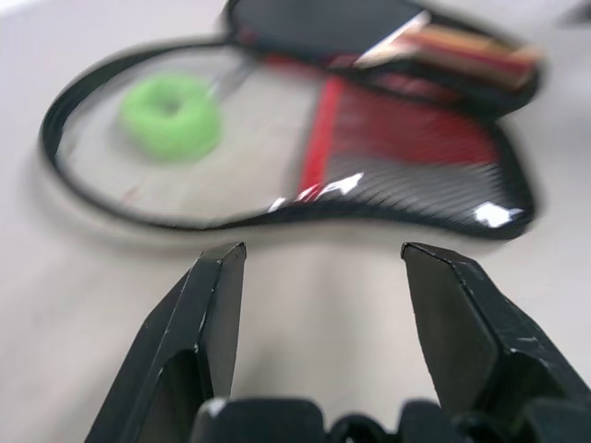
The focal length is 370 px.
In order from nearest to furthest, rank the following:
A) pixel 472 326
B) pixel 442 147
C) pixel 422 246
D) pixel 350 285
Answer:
pixel 472 326 < pixel 422 246 < pixel 350 285 < pixel 442 147

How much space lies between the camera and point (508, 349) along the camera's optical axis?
61 millimetres

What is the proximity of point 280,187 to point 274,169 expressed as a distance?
15 millimetres

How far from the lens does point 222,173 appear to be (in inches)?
8.08

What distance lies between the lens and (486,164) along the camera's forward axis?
20.4 cm

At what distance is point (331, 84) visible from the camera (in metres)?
0.24

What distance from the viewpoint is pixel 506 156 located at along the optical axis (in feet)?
0.67

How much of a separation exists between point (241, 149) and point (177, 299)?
159 millimetres

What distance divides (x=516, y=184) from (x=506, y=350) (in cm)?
15.8

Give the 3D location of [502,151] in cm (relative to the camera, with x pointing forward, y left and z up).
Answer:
(20.7, -11.9, 4.1)

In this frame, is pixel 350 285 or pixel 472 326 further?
pixel 350 285

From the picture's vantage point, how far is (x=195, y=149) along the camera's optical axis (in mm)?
214

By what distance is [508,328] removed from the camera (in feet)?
0.21

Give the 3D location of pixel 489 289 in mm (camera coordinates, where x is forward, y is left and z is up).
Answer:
(72, -39, -13)

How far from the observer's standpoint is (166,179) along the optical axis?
202mm

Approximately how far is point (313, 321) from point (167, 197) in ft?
0.34

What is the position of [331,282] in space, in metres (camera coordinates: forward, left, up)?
(0.157, -0.016, -0.026)

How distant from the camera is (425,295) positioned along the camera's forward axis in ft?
0.30

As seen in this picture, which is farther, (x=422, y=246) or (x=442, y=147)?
(x=442, y=147)

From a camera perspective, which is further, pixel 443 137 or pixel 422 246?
pixel 443 137

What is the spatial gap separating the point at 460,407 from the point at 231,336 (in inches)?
1.95

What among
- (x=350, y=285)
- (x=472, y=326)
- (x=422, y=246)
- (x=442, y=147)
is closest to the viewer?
(x=472, y=326)

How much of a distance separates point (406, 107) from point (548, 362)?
20.1cm
